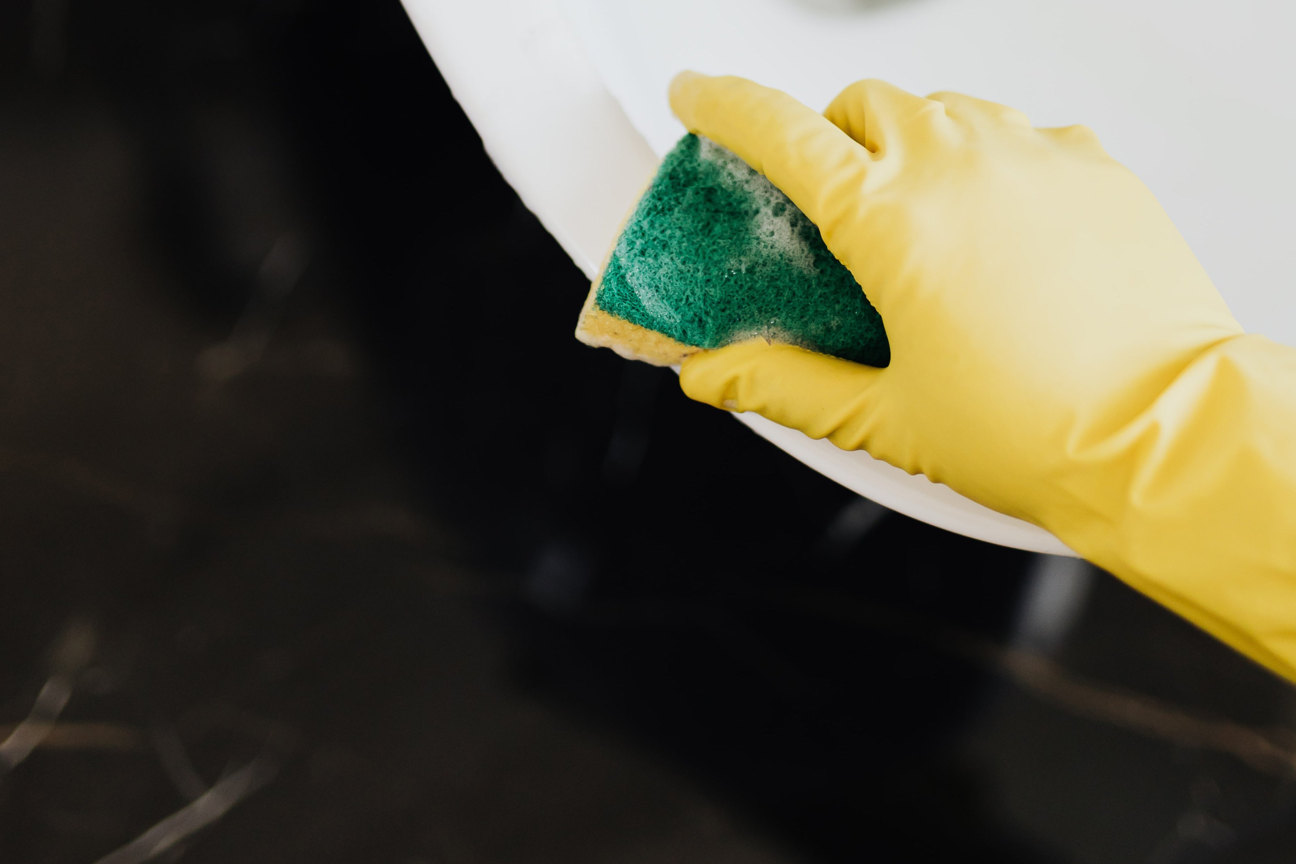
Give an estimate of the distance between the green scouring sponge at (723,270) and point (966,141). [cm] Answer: About 8.0 centimetres.
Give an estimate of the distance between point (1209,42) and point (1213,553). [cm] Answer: About 24.2 centimetres.
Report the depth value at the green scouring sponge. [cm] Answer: About 24.1 centimetres.
